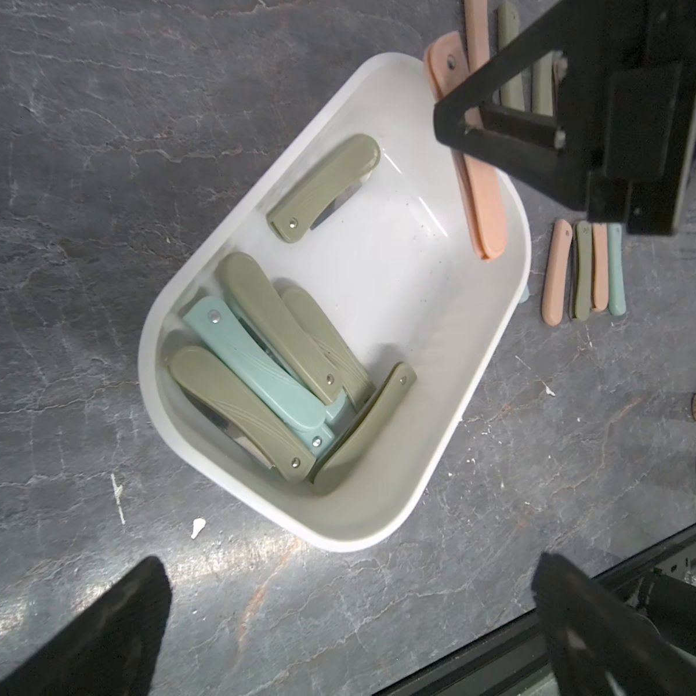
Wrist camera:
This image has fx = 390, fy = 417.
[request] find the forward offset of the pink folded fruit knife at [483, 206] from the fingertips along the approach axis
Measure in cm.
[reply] 14.2 centimetres
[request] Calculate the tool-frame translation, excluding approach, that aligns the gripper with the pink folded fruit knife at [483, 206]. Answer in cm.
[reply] right by 6.8 centimetres; up by 6.1 centimetres
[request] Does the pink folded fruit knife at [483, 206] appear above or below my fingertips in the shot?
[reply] above
